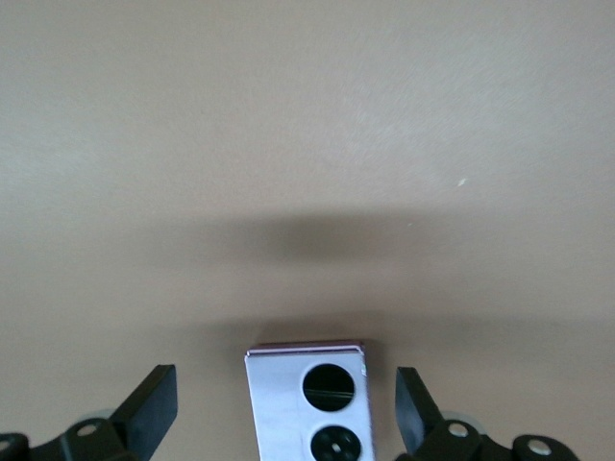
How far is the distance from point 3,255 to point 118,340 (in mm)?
104

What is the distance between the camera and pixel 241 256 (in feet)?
0.774

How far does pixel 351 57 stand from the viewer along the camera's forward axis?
20.6 centimetres

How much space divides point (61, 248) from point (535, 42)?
316 mm

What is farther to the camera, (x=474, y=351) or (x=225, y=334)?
(x=225, y=334)

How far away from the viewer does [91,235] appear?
25.0 centimetres

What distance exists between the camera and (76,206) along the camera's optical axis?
248 mm

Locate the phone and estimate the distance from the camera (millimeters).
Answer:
[309, 403], 220 millimeters

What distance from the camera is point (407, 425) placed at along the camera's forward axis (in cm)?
12.9

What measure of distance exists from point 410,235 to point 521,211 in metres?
0.061

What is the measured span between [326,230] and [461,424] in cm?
13.6

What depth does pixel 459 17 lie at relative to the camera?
0.195 meters

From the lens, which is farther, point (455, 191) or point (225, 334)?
point (225, 334)

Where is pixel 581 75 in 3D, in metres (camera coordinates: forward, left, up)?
(0.190, -0.140, 0.082)

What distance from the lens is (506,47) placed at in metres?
0.193

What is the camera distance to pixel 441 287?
219 mm

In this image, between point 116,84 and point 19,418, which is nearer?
point 116,84

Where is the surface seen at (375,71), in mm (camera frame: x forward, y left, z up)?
(206, -36, 90)
